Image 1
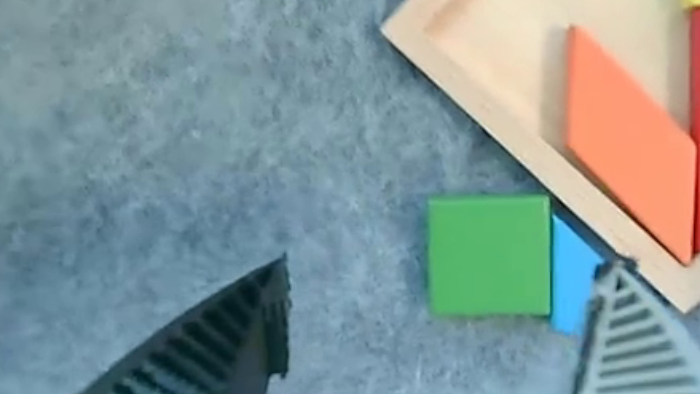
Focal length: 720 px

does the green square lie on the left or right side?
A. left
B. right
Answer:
B
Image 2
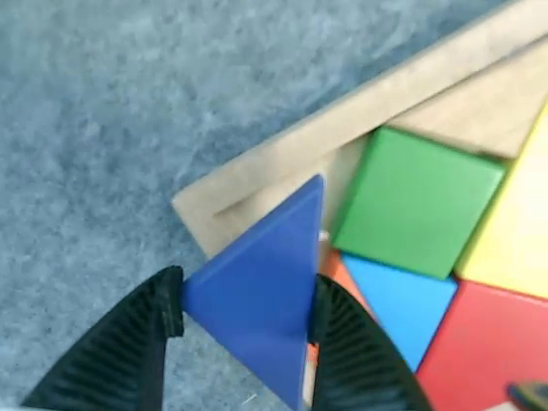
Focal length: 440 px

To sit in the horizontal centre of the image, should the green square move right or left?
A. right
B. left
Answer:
B
